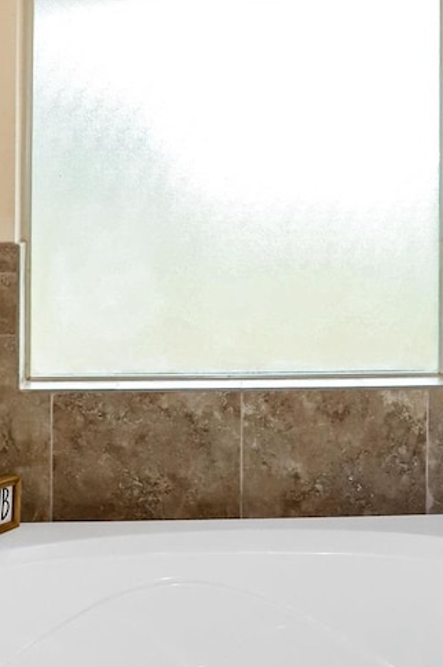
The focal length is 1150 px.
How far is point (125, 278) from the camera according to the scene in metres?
2.95

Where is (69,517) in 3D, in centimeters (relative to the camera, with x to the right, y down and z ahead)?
(-38, 46, 288)

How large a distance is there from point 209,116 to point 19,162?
49cm

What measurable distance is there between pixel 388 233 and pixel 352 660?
1081 mm

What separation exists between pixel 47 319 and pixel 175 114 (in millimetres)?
614

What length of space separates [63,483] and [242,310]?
24.8 inches

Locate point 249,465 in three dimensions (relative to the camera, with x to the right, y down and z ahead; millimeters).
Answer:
(71, 331, 2878)

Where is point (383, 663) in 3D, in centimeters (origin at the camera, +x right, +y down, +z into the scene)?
(38, 77, 266)

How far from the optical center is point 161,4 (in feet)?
9.57

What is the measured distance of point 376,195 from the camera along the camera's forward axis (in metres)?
2.97

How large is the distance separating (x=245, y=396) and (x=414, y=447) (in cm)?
45

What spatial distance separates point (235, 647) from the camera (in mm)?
2666

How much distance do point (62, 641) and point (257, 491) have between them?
2.02ft

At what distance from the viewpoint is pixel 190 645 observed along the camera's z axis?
265 centimetres

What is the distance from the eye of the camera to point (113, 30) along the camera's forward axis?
2917 millimetres

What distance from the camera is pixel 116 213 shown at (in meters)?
2.94

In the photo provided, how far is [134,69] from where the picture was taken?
2929 millimetres

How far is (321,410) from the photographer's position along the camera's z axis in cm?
287
